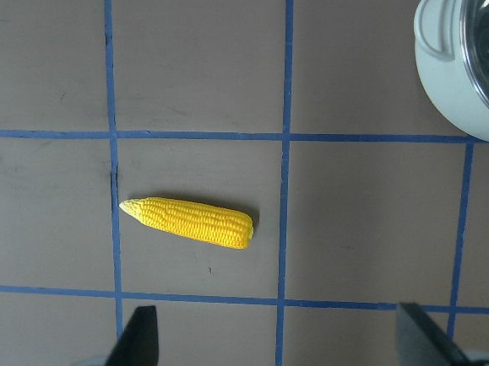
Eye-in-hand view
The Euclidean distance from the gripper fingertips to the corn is 14.1 inches.
